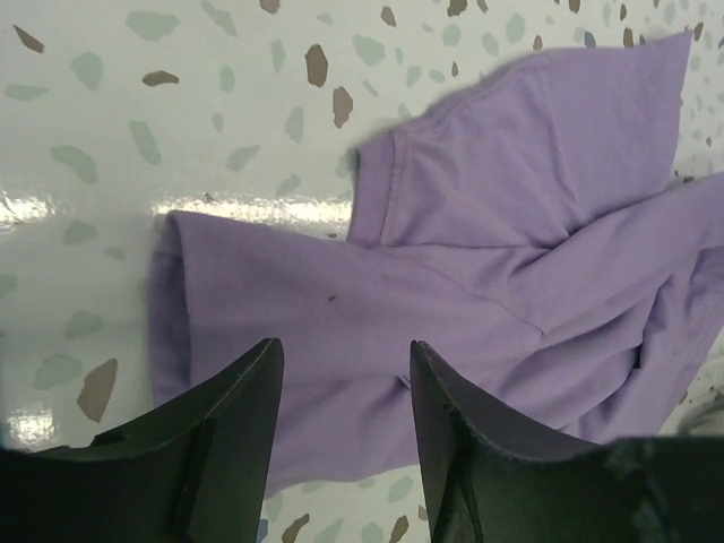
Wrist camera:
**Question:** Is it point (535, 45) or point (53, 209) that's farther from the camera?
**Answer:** Point (535, 45).

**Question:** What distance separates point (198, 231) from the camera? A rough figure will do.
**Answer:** 193 mm.

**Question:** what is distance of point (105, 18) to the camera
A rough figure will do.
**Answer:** 176 mm.

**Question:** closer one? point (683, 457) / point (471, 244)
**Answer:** Point (683, 457).

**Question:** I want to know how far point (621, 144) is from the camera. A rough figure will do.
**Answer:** 355 mm.

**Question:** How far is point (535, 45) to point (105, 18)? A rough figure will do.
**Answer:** 256 mm.

